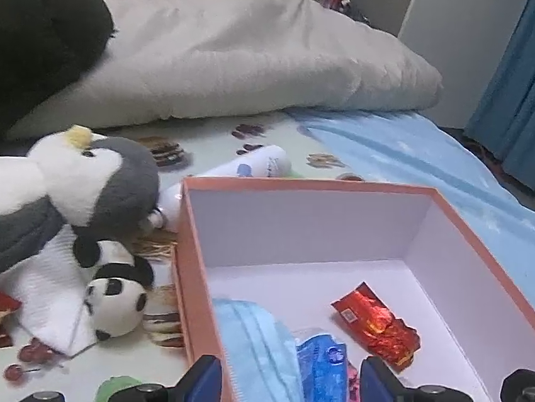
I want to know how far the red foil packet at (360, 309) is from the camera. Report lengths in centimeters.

I'd estimate 51.0 cm.

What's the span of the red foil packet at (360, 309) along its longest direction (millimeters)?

102 mm or so.

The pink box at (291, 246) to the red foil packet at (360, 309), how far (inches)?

My estimate is 4.3 in.

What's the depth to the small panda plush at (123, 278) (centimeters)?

42.6 cm.

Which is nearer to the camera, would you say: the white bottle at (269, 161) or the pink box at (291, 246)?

The pink box, I think.

